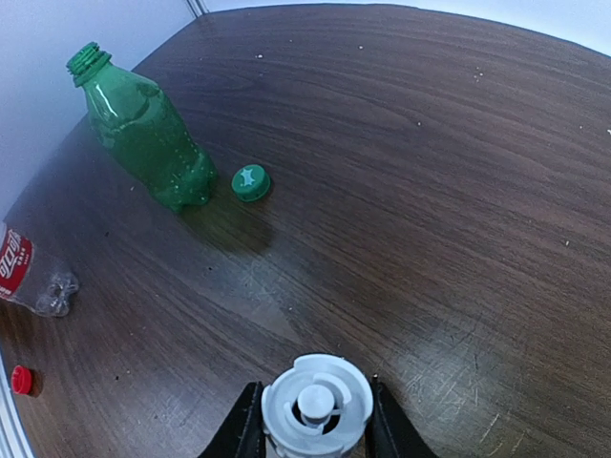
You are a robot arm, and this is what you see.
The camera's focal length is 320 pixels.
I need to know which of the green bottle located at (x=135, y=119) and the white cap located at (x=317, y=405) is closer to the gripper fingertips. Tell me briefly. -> The answer is the white cap.
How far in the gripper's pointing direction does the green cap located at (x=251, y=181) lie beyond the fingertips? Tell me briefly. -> It's 17.9 cm.
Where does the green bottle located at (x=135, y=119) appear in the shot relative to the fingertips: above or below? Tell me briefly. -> The green bottle located at (x=135, y=119) appears above the fingertips in the shot.
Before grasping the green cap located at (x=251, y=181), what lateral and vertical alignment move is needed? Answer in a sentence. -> The move is 4.8 cm to the left and 2.0 cm up.
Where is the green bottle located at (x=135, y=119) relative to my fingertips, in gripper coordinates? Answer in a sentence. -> The gripper should go 11.9 cm to the left, 7.8 cm up and 13.7 cm forward.
